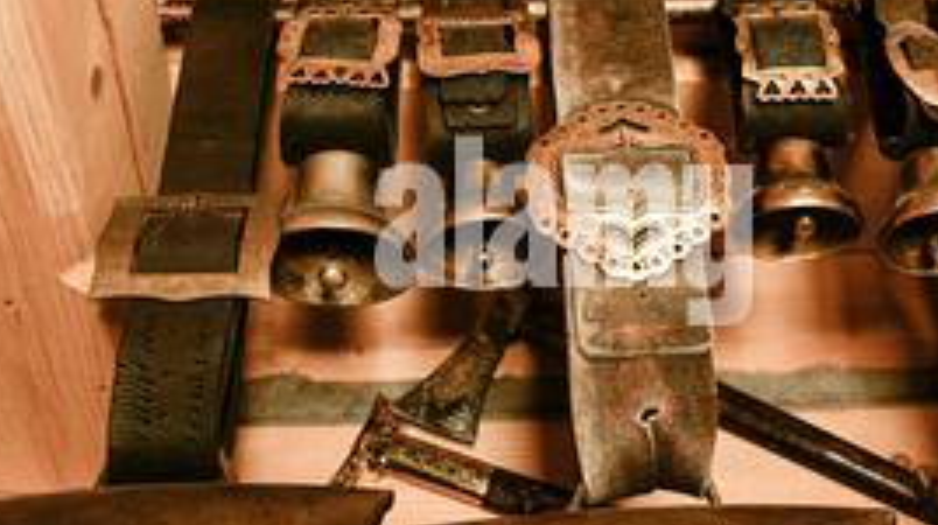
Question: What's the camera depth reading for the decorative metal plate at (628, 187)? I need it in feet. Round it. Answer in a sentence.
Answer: The camera is 4ft from the decorative metal plate at (628, 187).

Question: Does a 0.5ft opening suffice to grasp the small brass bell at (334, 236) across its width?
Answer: Yes.

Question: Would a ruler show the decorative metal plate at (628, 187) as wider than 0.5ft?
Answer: No.

